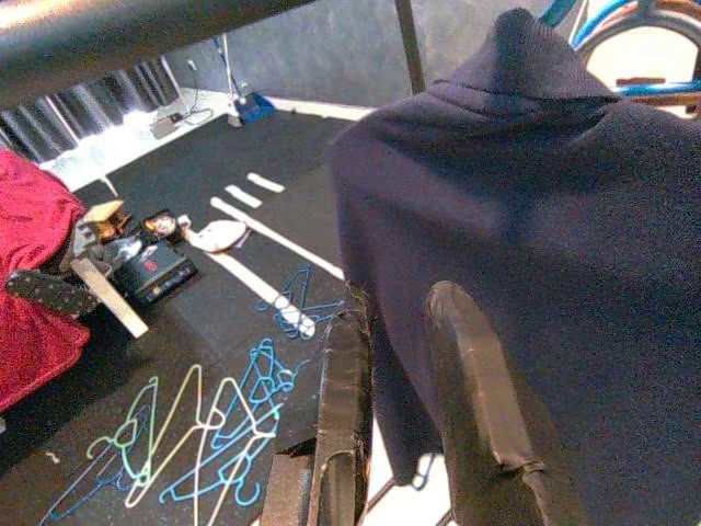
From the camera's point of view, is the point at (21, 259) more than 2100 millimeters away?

No.

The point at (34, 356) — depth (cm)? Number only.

102.6

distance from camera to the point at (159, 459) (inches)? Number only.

40.0

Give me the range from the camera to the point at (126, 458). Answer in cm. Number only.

104.2

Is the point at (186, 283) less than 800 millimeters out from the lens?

No.

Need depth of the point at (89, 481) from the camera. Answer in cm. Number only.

102.1

